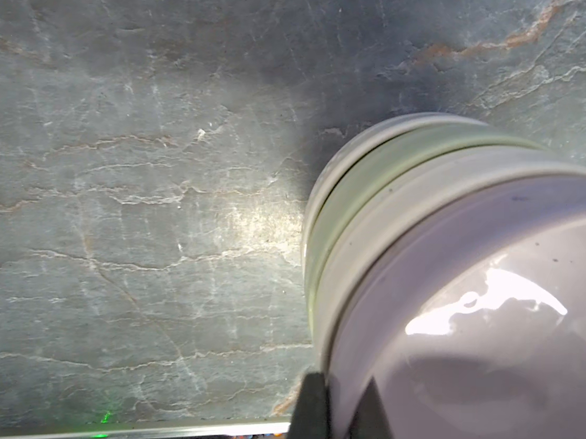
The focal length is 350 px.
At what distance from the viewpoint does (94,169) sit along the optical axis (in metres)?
0.198

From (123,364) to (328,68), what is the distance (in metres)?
0.216

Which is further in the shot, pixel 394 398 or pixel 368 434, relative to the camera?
pixel 394 398

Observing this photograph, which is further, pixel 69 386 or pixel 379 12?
pixel 69 386

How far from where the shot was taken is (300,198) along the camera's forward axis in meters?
0.209

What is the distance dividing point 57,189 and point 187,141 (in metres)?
0.073

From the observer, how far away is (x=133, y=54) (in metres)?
0.176

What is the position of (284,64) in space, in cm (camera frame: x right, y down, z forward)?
(-0.3, -7.5, 18.0)

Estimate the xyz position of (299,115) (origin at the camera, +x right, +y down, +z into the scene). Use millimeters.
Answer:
(5, -53, 190)

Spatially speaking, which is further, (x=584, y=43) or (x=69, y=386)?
(x=69, y=386)

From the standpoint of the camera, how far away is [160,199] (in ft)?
0.676

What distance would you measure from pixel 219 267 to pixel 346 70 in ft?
0.430

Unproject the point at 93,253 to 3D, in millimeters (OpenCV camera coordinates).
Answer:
(-112, 17, 218)

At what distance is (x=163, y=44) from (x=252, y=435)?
261mm

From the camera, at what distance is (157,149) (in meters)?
0.195

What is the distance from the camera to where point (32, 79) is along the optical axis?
0.180 meters

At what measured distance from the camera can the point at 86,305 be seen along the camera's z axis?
23.1cm

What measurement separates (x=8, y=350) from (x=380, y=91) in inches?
10.43

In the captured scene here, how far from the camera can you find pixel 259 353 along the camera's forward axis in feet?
0.829

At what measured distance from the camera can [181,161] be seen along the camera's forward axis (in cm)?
19.8

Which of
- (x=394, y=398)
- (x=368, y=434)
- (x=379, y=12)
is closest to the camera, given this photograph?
(x=368, y=434)

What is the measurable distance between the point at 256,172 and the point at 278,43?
6.5 cm

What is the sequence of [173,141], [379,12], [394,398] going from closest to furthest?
[394,398], [379,12], [173,141]
